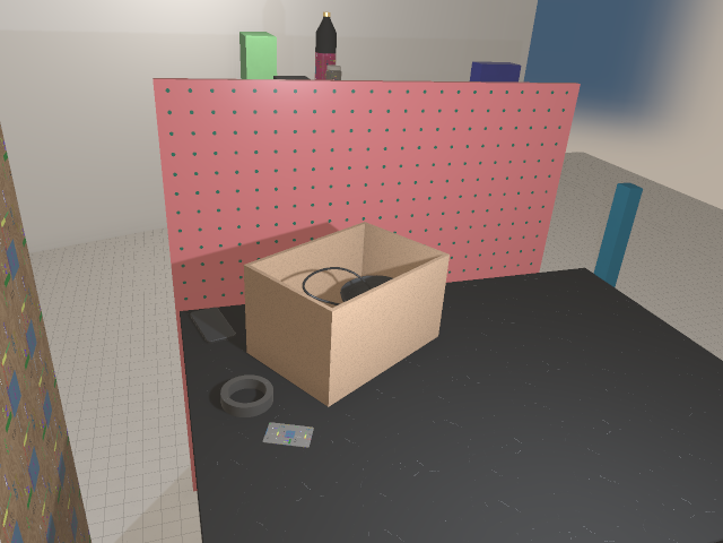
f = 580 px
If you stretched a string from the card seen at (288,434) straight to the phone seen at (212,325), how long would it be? They're about 42 cm apart.
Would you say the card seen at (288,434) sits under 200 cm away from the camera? yep
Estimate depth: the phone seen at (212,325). Looks like 138 cm.
